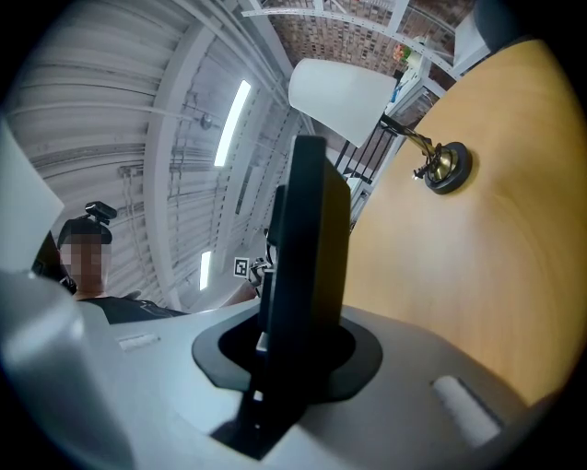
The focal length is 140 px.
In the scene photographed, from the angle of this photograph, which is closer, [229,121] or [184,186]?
[229,121]

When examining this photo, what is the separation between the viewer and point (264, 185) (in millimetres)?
4268

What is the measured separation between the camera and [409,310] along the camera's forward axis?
19.4 cm

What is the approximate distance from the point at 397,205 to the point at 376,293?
0.282 metres

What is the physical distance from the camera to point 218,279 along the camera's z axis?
4.110 metres

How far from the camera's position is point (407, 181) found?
365 mm

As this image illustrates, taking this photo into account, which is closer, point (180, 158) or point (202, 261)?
point (180, 158)

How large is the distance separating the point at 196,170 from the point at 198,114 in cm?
91.6

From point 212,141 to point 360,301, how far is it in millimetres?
2833

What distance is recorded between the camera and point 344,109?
0.179m

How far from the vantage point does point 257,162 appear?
3414 millimetres

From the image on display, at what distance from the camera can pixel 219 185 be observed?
2.728 meters

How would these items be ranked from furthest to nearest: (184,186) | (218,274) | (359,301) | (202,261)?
(218,274)
(202,261)
(184,186)
(359,301)

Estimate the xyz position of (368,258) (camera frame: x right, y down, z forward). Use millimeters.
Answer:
(252, 81, 435)

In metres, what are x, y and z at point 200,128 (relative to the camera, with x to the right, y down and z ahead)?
(-1.401, -1.588, 1.518)

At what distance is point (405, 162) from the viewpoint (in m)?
0.407

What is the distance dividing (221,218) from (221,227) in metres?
0.248

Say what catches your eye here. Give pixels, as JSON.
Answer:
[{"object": "board", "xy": [302, 239]}]
